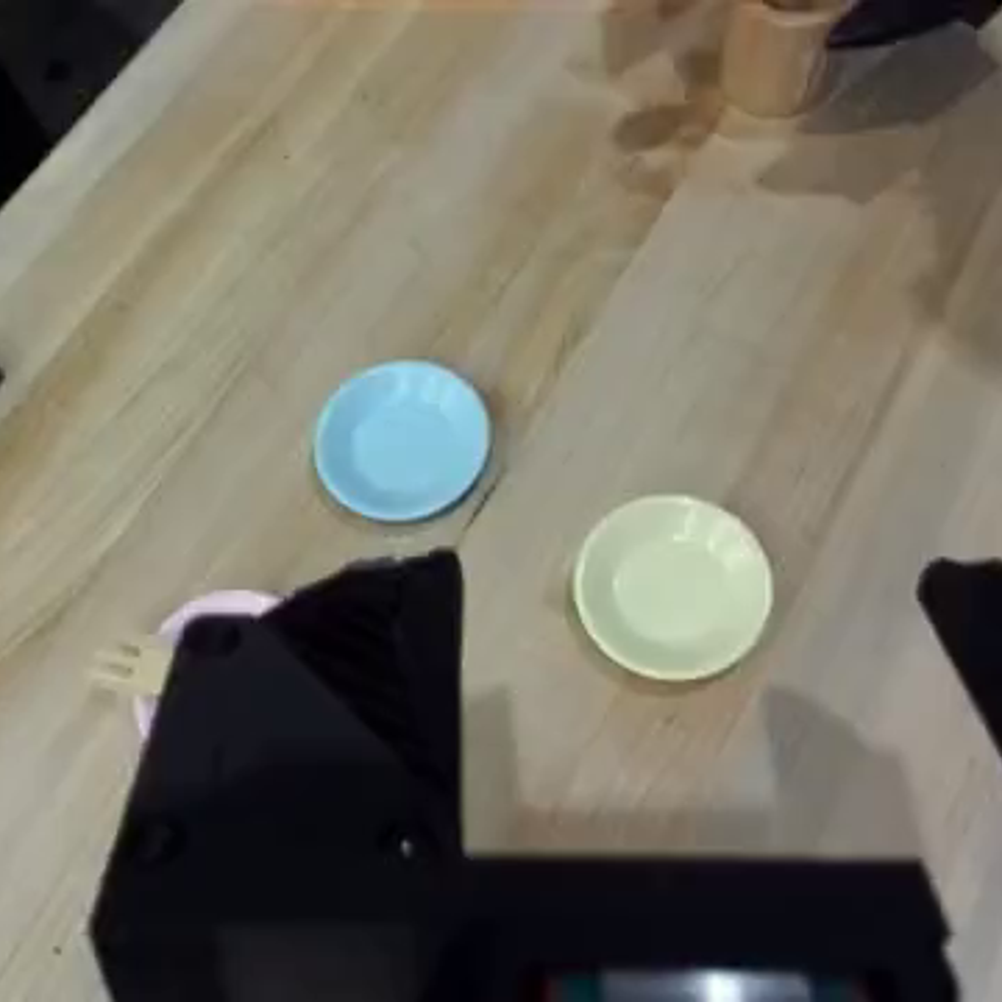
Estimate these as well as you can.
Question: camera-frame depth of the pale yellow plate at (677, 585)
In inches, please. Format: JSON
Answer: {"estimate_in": 16.5}

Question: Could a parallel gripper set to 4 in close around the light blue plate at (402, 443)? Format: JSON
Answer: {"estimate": true}

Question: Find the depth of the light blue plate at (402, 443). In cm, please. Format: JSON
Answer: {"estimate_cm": 45.9}

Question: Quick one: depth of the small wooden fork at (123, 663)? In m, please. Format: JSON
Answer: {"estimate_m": 0.436}

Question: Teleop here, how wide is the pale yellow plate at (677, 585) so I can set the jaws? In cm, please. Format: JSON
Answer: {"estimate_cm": 8.1}

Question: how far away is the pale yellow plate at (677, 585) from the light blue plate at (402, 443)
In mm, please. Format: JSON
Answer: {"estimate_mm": 138}

